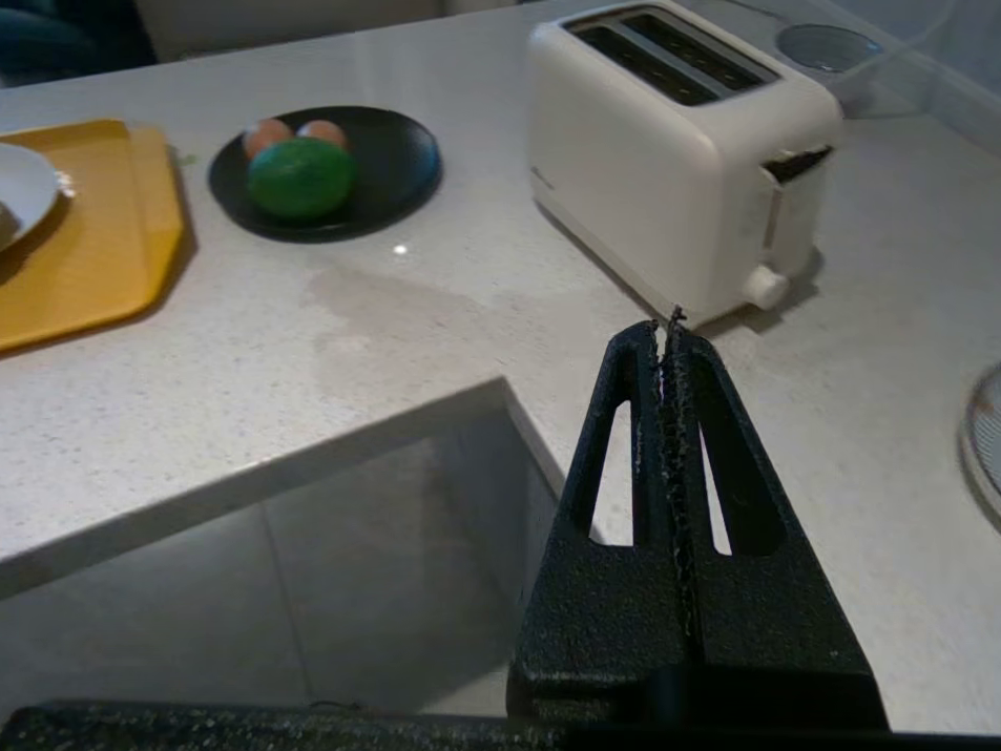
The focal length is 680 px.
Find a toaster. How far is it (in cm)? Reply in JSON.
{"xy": [674, 158], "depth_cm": 40.7}
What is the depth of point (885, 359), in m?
0.490
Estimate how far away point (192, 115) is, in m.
0.669
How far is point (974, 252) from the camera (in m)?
0.572
